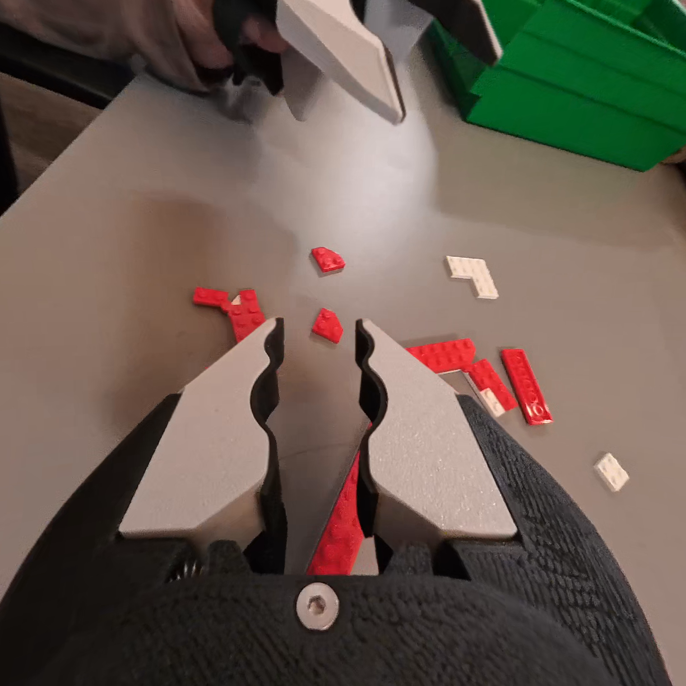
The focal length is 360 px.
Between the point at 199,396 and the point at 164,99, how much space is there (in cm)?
24.6

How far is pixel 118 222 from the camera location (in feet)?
0.61

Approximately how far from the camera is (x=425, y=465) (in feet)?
0.25

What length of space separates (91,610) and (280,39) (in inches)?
8.51

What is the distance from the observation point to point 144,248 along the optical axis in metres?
0.18

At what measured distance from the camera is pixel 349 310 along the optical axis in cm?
21.4

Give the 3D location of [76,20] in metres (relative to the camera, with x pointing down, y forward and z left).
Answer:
(-0.206, 0.230, 0.172)

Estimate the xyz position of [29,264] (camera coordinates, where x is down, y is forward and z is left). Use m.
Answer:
(-0.036, 0.159, 0.144)

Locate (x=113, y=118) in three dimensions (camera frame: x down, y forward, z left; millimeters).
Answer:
(-136, 217, 140)

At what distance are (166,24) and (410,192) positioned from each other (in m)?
0.19

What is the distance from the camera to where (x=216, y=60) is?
232mm

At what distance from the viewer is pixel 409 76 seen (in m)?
0.38

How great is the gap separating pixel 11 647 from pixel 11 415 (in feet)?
0.39

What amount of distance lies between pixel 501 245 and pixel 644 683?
289 mm

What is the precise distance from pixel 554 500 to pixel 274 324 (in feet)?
0.30

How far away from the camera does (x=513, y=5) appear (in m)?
0.45

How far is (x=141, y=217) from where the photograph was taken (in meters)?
0.19

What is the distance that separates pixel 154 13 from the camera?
214 mm
